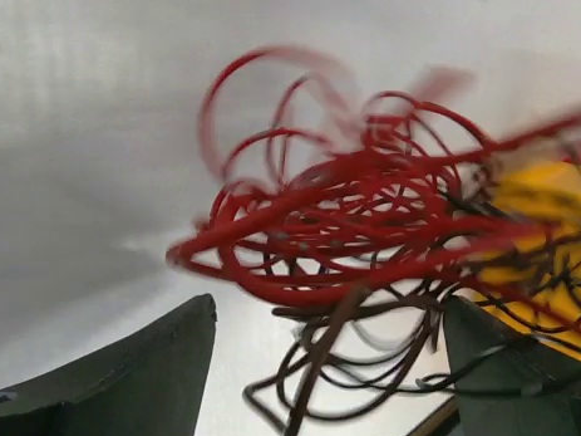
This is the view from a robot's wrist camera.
Q1. What's the depth to the point at (389, 103)? Reply in plain English.
A1. 0.215 meters or so.

Q2. Estimate depth: the point at (79, 53). Reply in plain English.
A2. 0.126 meters or so.

Q3. Give the depth of the point at (538, 362) relative to the camera. Reply in plain English.
A3. 0.087 meters.

Q4. Is the gap between the camera and the point at (5, 108) smaller than 0.07 meters?
A4. No

